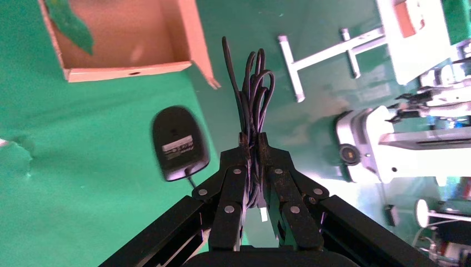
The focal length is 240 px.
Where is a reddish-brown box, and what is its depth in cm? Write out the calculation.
Pixel: (128, 33)
Endpoints: (52, 44), (205, 44)
Apparent size = 205 − 52 = 153 px
True size ≈ 22.1 cm
Depth = focal length × true size ÷ apparent size = 240 × 22.1 ÷ 153 = 34.7 cm
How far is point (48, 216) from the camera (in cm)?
30.1
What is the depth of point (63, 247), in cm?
30.6
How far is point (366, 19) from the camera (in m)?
0.824
